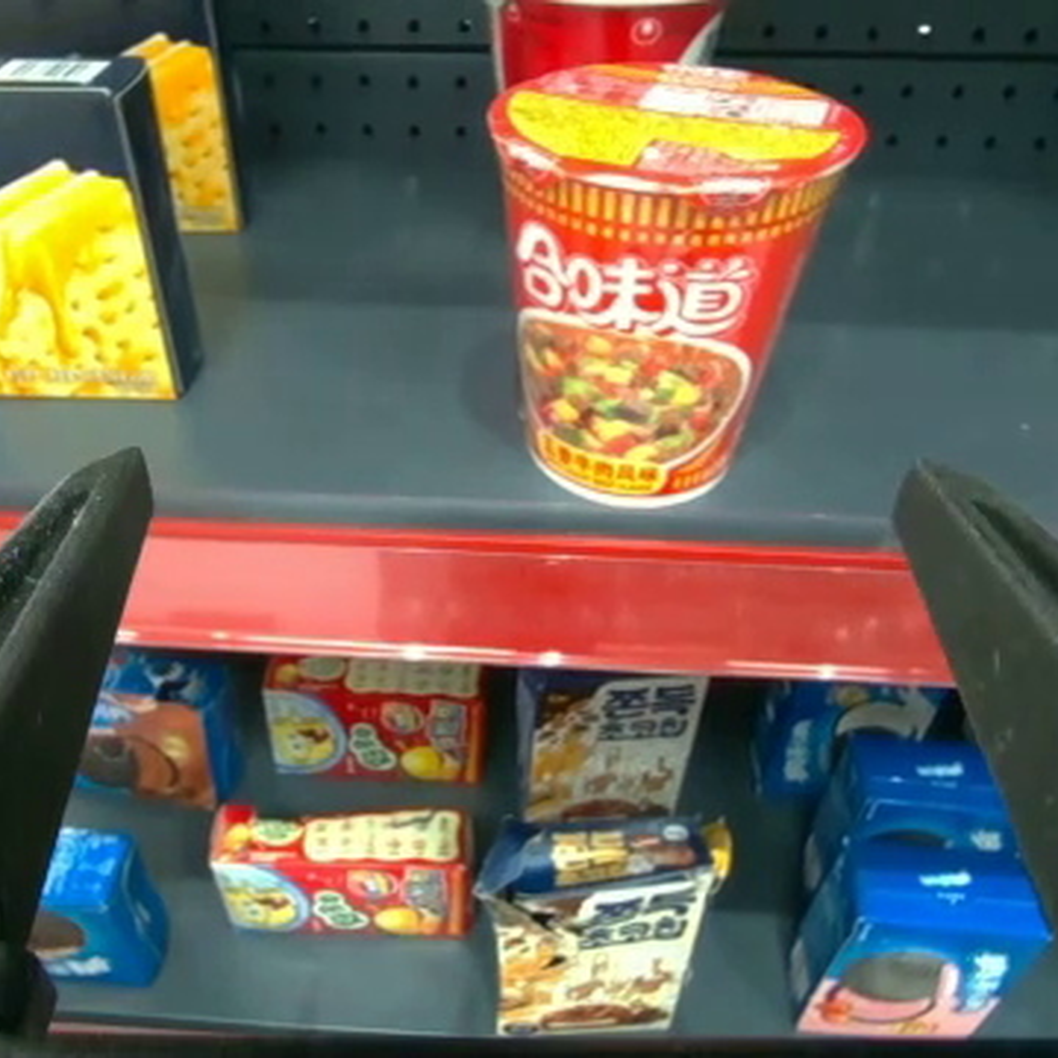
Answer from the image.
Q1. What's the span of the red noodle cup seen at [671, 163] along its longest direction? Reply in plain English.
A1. The real-world length of the red noodle cup seen at [671, 163] comes to approximately 12.0 cm.

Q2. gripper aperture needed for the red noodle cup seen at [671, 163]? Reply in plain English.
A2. The red noodle cup seen at [671, 163] measures 7.7 cm across.

